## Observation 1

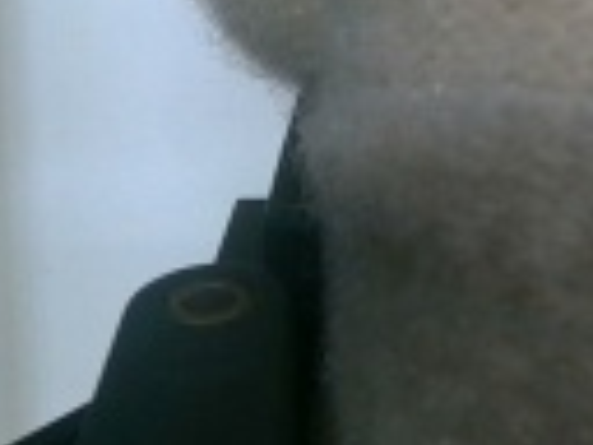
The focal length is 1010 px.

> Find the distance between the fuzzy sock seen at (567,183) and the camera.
about 6cm
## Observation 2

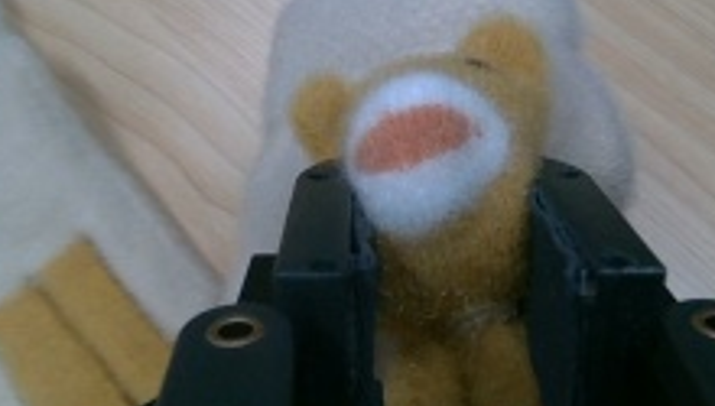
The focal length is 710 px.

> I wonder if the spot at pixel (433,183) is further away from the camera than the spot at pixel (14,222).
no
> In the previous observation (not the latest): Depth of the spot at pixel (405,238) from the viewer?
about 7cm
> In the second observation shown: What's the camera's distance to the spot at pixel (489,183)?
about 8cm
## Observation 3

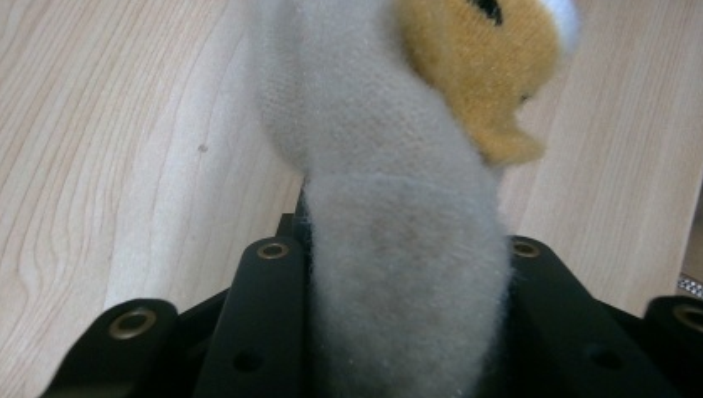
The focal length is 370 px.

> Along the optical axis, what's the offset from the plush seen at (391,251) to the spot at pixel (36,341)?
about 9cm
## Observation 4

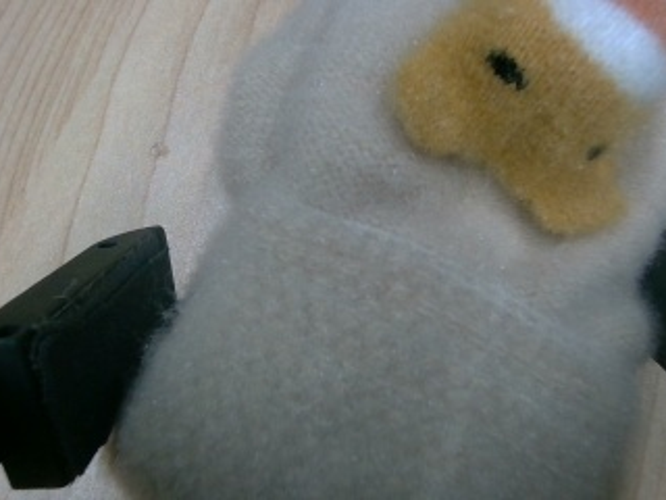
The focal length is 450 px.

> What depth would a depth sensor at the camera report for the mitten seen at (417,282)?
about 6cm
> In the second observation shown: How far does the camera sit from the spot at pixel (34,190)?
about 21cm
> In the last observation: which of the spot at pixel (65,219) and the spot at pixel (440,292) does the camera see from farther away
the spot at pixel (65,219)
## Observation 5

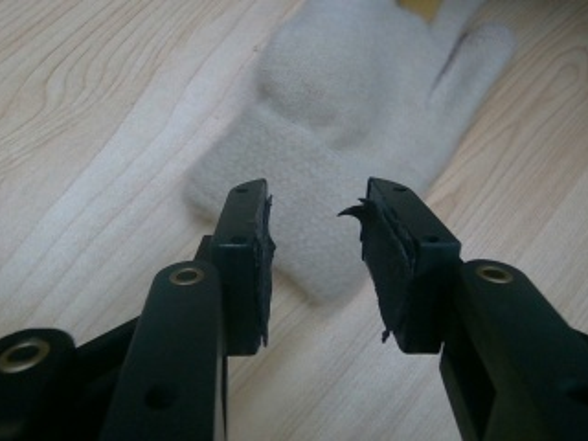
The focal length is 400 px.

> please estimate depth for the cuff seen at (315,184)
about 17cm
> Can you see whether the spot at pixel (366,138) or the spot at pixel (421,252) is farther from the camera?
the spot at pixel (366,138)
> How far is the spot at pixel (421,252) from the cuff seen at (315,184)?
about 10cm
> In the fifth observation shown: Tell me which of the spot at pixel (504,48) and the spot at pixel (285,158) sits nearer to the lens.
the spot at pixel (285,158)
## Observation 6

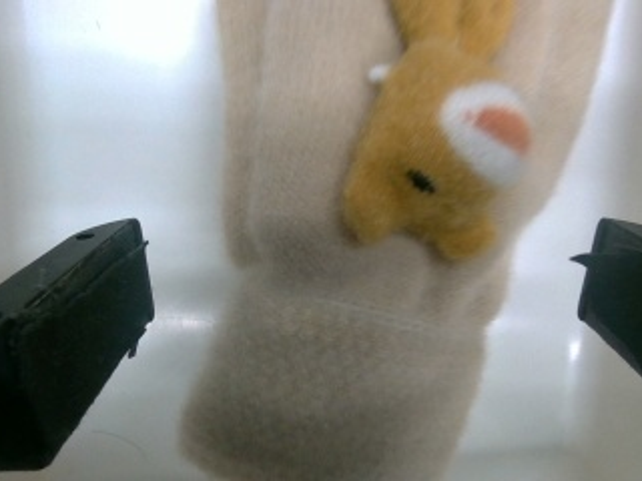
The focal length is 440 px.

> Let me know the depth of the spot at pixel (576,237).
about 15cm
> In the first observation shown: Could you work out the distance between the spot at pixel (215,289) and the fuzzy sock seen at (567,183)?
about 3cm
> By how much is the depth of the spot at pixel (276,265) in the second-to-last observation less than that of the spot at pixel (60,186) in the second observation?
5cm
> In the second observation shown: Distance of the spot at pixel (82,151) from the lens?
about 22cm
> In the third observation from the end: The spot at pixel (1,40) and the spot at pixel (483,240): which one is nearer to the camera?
the spot at pixel (483,240)
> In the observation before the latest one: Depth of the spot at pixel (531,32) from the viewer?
about 21cm
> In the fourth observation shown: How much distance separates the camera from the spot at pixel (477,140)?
about 7cm
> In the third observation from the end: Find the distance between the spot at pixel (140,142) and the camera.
about 11cm
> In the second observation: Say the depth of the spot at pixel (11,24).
about 26cm
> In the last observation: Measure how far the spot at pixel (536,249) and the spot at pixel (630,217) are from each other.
about 4cm
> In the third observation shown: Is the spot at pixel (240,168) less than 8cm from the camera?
no
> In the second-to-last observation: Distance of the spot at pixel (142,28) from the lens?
about 18cm
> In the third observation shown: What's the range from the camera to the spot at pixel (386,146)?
about 7cm
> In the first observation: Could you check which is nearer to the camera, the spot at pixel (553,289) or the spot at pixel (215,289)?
the spot at pixel (553,289)
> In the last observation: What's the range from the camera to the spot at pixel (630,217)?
about 15cm
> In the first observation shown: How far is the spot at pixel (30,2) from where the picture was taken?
about 29cm
